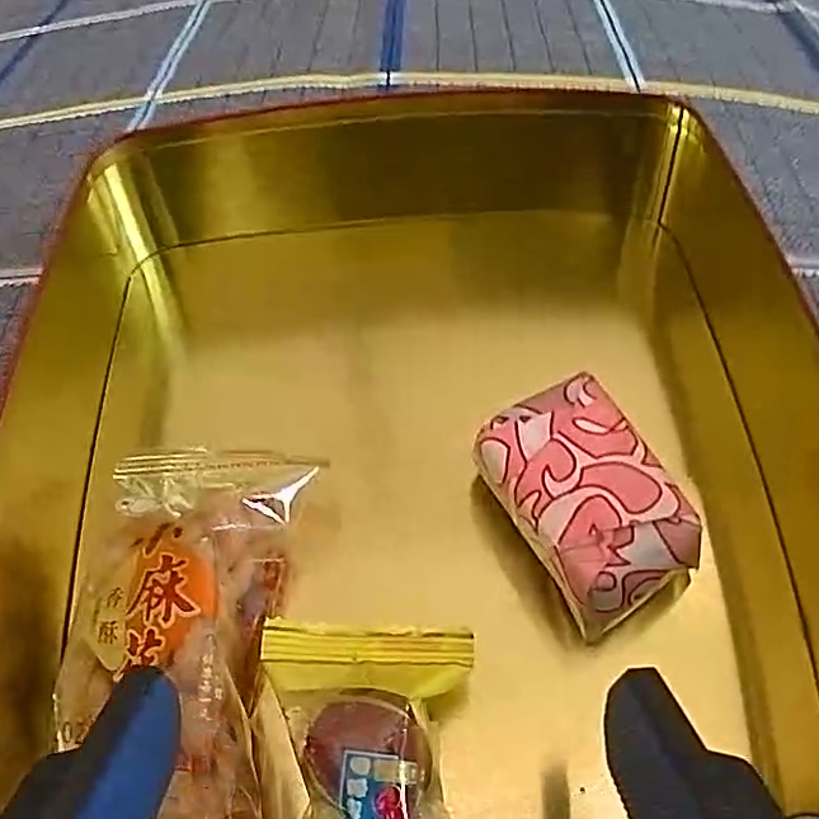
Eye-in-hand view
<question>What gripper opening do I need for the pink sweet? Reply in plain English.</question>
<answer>Edge to edge, the pink sweet spans 3.3 centimeters.</answer>
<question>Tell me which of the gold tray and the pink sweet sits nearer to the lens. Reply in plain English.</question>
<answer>Comparing the gold tray with the pink sweet, the nearer to the camera is the pink sweet.</answer>
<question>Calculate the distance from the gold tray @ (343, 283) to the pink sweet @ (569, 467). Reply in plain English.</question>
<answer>Between the gold tray @ (343, 283) and the pink sweet @ (569, 467), the distance is 10.2 centimeters.</answer>
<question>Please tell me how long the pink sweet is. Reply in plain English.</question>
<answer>At full length, the pink sweet measures close to 5.2 centimeters.</answer>
